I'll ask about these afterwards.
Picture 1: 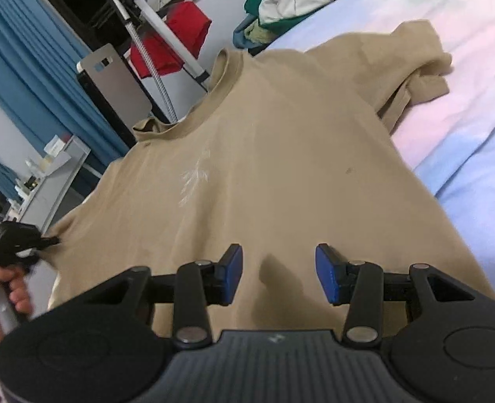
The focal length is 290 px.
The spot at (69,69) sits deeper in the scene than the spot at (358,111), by 49.7 inches.
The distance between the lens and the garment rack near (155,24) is 32.1 inches.
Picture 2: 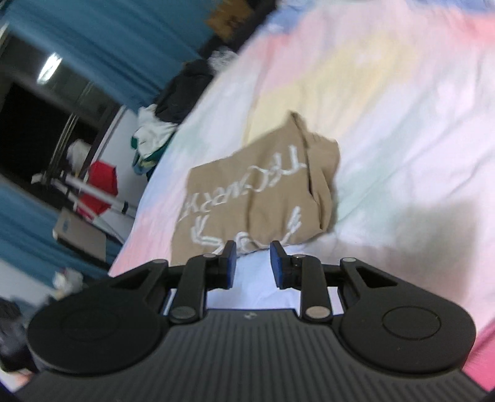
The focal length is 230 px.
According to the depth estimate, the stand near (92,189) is 39.4 inches from the camera.
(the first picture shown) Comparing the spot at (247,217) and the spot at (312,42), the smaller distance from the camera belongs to the spot at (247,217).
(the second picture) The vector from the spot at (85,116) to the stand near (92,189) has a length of 30.8 inches.
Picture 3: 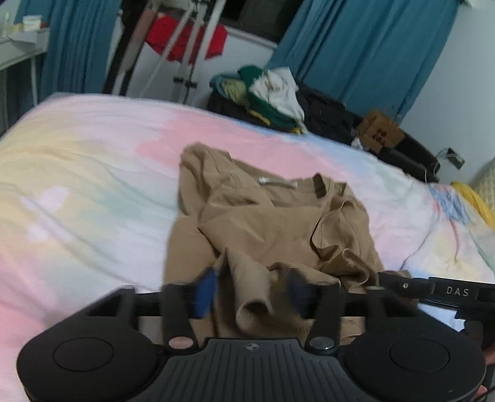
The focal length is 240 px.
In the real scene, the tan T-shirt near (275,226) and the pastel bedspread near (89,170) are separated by 8.5 inches, point to point.
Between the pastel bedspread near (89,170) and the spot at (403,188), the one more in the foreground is the pastel bedspread near (89,170).
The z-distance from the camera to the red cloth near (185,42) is 36.7 inches.
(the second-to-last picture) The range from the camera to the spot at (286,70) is 15.6 inches.
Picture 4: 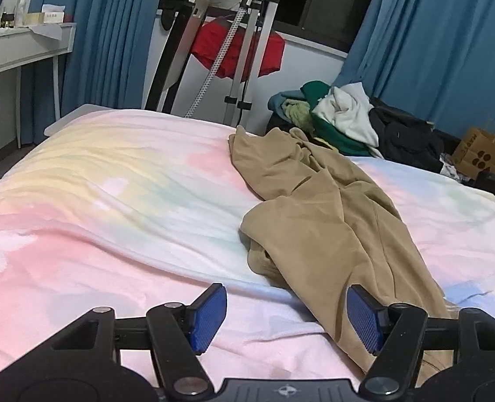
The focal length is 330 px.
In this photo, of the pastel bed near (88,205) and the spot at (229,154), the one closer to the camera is the pastel bed near (88,205).
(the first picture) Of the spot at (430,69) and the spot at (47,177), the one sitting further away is the spot at (47,177).
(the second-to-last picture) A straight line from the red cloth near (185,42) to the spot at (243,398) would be 48.7 inches long.
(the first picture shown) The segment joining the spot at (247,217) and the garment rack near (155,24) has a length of 36.4 inches.
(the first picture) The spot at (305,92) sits 9.0 inches from the camera.
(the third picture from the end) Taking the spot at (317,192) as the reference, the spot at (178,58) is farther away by 40.5 inches.
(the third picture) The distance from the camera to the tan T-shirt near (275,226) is 8.4 inches.
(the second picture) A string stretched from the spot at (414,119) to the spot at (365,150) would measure 2.8 inches.
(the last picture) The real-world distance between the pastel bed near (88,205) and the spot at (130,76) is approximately 62.1 inches.
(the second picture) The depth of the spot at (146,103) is 51.5 inches.
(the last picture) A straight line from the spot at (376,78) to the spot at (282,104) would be 21.0 inches long.
